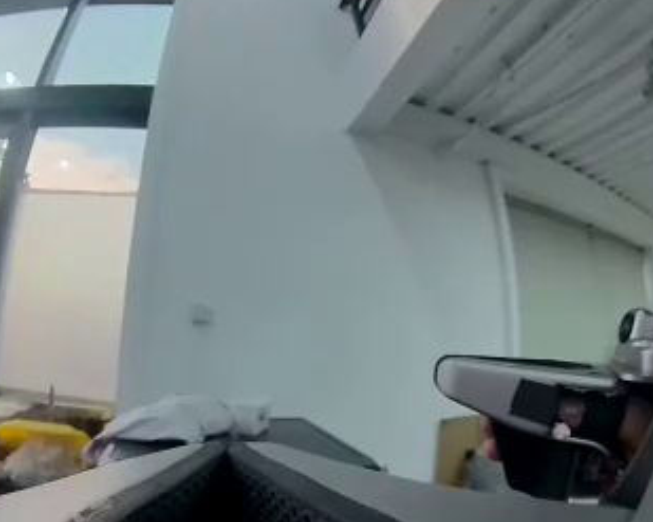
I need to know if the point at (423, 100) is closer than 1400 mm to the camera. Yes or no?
No.
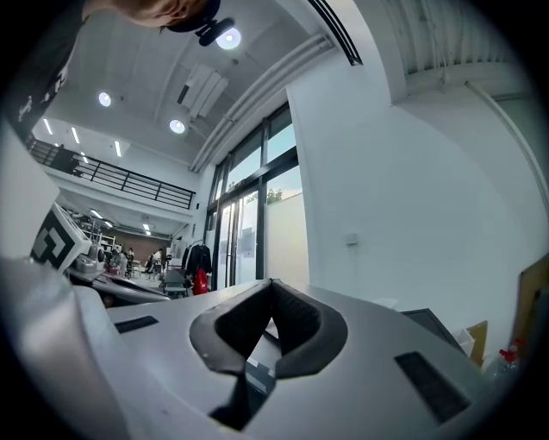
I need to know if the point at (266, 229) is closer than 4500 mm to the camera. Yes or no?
Yes.
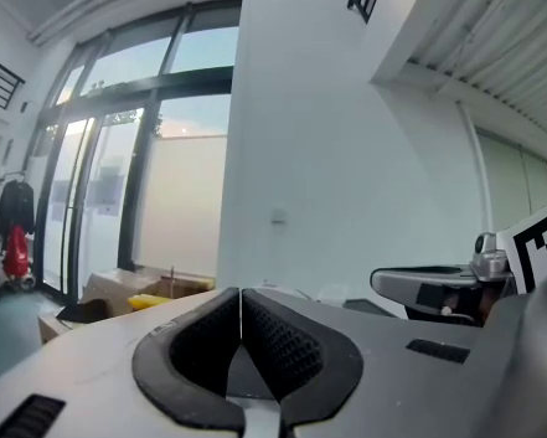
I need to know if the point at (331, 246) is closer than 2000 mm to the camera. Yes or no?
Yes.
